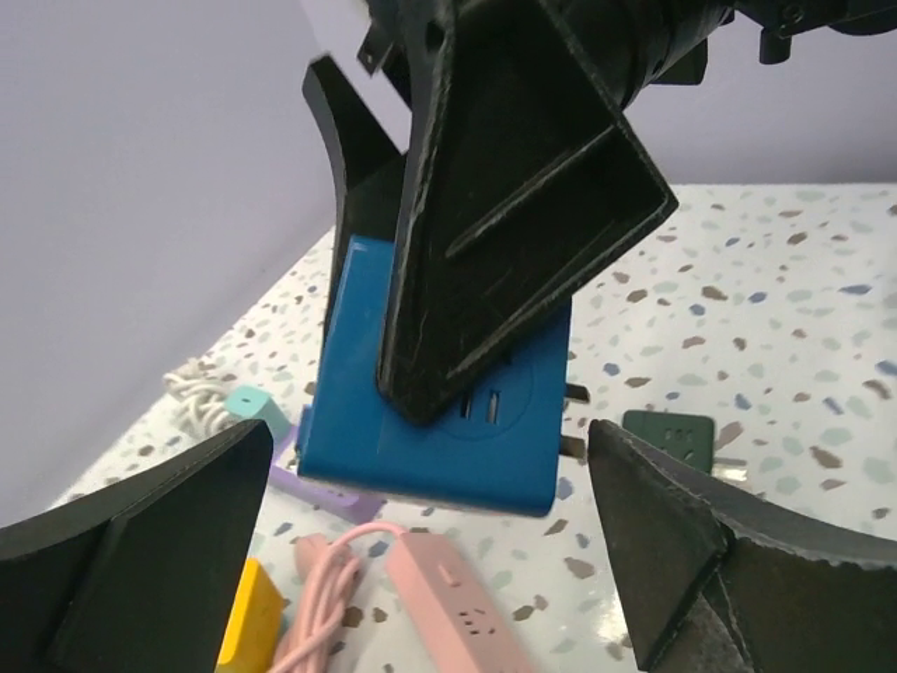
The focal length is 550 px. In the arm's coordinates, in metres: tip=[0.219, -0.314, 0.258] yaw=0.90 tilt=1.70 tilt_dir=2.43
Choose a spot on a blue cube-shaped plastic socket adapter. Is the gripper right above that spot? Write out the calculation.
Blue cube-shaped plastic socket adapter: at (487, 456)
Going straight down, the gripper lands at: (427, 431)
Error right in the image ≈ 0.018 m
Error up in the image ≈ -0.020 m
Image right, in the arm's axes = (cos(yaw), sin(yaw)) = (cos(0.90), sin(0.90)) = (0.622, 0.783)
Image up, in the arm's axes = (-sin(yaw), cos(yaw)) = (-0.783, 0.622)
Move = error right × image right + error up × image up = 0.018 × (0.622, 0.783) + (-0.020) × (-0.783, 0.622) = (0.027, 0.002) m
New position = tip + move = (0.219, -0.314) + (0.027, 0.002) = (0.246, -0.312) m
Distance to move = √(0.027² + 0.002²) = 0.027 m
Lined up (within 0.02 m)? 0.027 ≥ 0.02, so no
